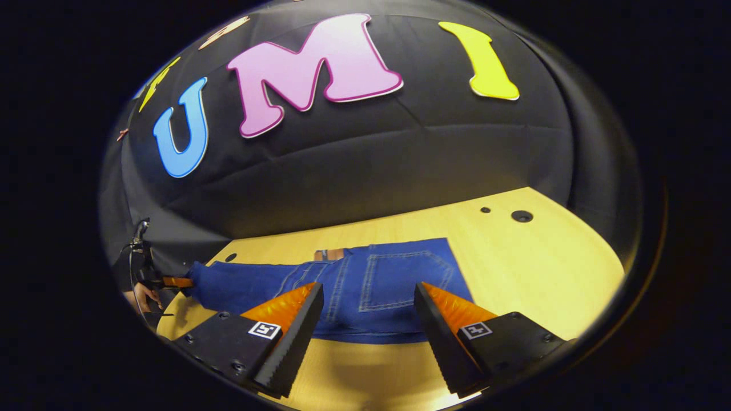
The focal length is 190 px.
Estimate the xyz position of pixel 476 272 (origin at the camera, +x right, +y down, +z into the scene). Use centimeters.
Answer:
(17.0, 11.0, 23.3)

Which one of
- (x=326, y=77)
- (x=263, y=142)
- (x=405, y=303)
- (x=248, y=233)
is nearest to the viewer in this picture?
(x=405, y=303)

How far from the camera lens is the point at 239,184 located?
0.413 m

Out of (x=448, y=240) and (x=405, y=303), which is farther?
(x=448, y=240)

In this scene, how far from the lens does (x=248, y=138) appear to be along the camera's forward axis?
1.097 feet

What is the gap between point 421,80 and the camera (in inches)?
10.54

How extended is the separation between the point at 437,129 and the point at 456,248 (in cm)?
27.0

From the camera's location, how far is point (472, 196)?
0.415m

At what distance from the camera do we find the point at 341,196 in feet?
1.431

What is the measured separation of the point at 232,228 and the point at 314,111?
0.525 meters

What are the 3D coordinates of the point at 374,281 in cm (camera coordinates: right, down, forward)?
(1.3, 12.3, 25.8)

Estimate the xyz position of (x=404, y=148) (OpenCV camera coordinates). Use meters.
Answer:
(0.078, -0.145, 0.357)

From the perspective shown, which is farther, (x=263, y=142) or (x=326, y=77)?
(x=263, y=142)

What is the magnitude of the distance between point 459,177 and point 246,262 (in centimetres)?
61.0

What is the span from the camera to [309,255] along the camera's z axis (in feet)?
1.304

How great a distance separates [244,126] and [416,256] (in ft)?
1.578

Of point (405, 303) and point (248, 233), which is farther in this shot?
point (248, 233)

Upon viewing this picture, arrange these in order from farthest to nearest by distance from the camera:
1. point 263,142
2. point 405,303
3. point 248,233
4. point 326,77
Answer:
point 248,233 → point 263,142 → point 326,77 → point 405,303

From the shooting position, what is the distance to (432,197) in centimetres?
42.6

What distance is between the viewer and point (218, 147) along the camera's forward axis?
338 mm

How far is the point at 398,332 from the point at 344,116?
0.412 meters

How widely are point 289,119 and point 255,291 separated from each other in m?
0.404

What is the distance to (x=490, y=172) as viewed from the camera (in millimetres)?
371
